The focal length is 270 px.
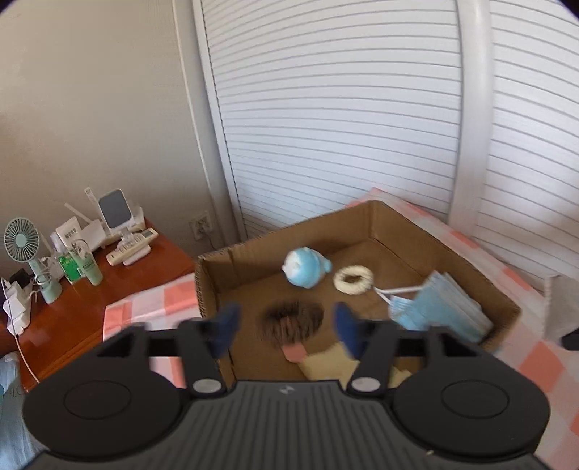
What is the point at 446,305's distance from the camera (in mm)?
207

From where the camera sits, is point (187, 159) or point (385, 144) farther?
point (187, 159)

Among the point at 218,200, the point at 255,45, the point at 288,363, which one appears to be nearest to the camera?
the point at 288,363

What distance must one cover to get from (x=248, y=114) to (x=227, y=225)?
0.472 metres

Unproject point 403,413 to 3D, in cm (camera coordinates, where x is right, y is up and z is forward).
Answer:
(2.7, -4.0, 4.9)

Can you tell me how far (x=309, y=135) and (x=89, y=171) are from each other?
624mm

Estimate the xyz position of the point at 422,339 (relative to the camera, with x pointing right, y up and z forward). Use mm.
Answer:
(46, -33, 79)

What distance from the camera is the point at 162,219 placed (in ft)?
2.788

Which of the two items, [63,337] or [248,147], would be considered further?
[248,147]

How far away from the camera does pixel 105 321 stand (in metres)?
0.327

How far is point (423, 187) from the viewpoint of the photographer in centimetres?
45.8

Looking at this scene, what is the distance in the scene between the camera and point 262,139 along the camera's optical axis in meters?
0.710

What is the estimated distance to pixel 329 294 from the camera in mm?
308

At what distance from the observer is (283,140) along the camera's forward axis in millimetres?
655

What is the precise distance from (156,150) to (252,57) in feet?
1.345

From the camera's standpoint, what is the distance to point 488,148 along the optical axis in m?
0.299

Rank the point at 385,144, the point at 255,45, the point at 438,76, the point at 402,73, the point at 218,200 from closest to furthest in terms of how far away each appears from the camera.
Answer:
1. the point at 438,76
2. the point at 402,73
3. the point at 385,144
4. the point at 255,45
5. the point at 218,200

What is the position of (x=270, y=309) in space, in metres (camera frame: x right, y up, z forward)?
(-0.018, -0.076, 0.303)

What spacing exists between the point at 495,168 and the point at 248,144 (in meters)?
0.654

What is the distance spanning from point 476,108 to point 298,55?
1.258 feet

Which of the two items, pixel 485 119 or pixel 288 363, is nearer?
pixel 288 363

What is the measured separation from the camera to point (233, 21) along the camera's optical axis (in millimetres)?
528

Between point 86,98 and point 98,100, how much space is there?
0.129ft
